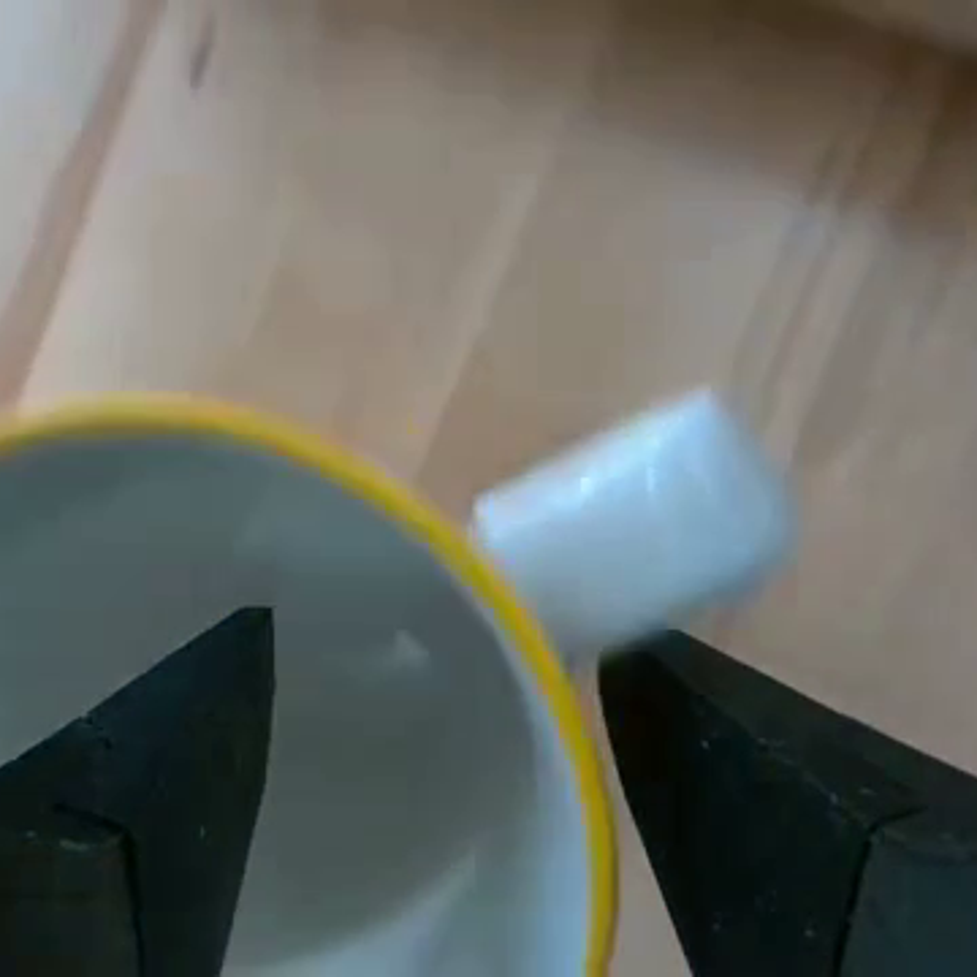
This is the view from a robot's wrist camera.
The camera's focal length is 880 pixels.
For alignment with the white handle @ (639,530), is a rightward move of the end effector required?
Yep
